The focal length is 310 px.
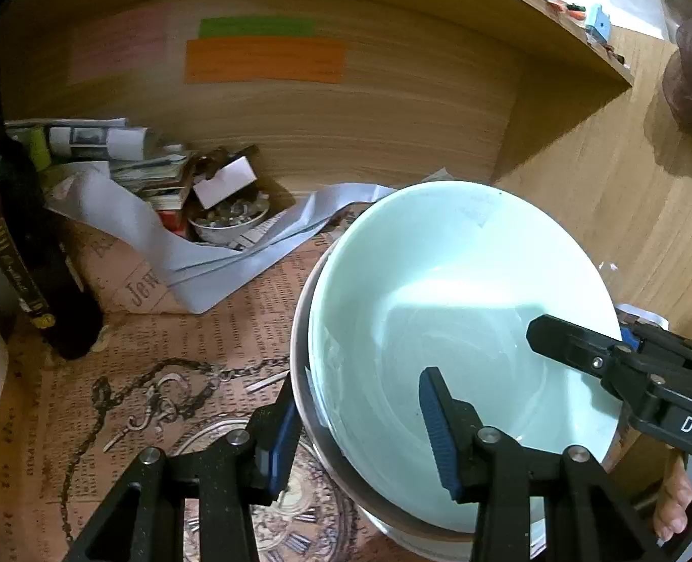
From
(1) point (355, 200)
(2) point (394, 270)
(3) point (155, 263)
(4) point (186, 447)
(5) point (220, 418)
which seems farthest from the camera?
(1) point (355, 200)

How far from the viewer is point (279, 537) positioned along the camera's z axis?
0.419ft

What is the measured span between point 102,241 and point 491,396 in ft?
1.057

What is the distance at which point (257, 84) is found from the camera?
0.326 metres

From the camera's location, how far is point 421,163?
47.6 centimetres

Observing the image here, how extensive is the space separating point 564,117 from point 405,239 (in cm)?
42.7

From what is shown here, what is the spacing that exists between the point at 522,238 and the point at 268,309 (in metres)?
0.224

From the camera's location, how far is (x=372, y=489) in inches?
3.08

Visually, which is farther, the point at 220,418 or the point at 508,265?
the point at 220,418

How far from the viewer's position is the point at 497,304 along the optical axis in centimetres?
15.3

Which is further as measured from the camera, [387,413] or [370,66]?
[370,66]

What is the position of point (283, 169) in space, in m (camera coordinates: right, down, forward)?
(-0.089, -0.156, 0.414)

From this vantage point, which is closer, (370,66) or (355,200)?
(370,66)

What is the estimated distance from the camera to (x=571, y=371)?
120 millimetres

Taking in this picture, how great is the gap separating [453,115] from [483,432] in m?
0.498

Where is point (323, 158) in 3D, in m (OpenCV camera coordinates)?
(-0.034, -0.175, 0.424)

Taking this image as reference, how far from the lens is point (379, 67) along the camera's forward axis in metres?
0.356

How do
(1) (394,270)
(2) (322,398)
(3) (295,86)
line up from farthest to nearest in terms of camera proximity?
(3) (295,86)
(1) (394,270)
(2) (322,398)

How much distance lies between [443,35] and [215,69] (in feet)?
1.049

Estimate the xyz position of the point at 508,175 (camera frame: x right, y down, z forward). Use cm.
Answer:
(28.4, -19.1, 47.7)

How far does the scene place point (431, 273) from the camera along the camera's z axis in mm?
150

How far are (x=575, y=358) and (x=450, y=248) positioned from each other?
0.263 ft

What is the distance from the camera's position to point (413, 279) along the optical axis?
0.146 m
